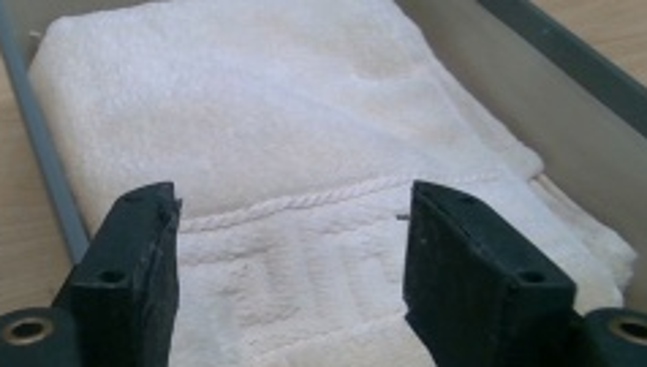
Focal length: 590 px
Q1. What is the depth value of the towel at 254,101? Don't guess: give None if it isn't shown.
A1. 8.1 inches

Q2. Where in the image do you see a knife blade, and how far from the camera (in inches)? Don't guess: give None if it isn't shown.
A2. None

